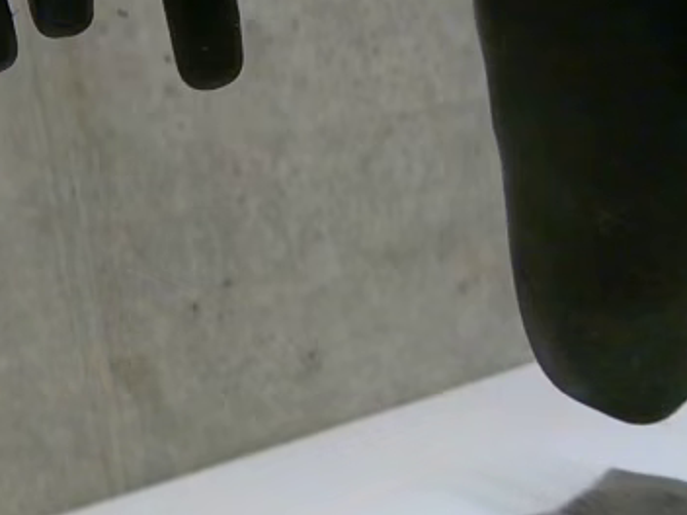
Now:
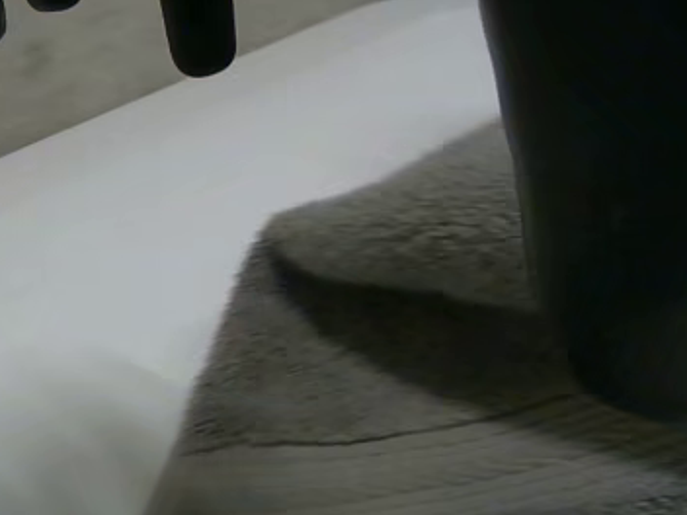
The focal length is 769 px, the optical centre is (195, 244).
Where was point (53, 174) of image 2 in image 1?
[319, 487]
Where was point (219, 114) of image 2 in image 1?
[479, 451]
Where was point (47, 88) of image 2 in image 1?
[314, 392]
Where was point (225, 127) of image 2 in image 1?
[488, 471]
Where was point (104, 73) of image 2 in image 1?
[365, 382]
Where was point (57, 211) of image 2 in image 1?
out of view
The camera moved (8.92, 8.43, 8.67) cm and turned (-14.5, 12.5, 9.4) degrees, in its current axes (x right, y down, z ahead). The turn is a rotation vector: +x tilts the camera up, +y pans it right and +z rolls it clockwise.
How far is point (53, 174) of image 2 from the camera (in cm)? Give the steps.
Match in image 1: (319, 487)
Lens distortion: small
Corrected for the turn = (319, 487) rotated by (14.5, -12.5, -9.4) degrees = (169, 274)
Disparity in x = 169 − 53 = 116 px
Pixels from centre = 169 − 195 = -26 px
Depth = (focal length × move right − pixels from centre × move ahead) ÷ disparity = (769 × 8.92 − (-26) × 8.67) ÷ 116 = (6859.48 − (-225.42)) ÷ 116 = 7084.9 ÷ 116 = 61.1 cm
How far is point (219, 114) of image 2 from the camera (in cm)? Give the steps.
Match in image 1: (479, 451)
Lens distortion: small
Corrected for the turn = (479, 451) rotated by (14.5, -12.5, -9.4) degrees = (307, 214)
Disparity in y = 214 − 114 = 100 px
Pixels from centre = 214 − 244 = -30 px
Depth = (focal length × move down − pixels from centre × move ahead) ÷ disparity = (769 × 8.43 − (-30) × 8.67) ÷ 100 = (6482.67 − (-260.1)) ÷ 100 = 6742.77 ÷ 100 = 67.4 cm
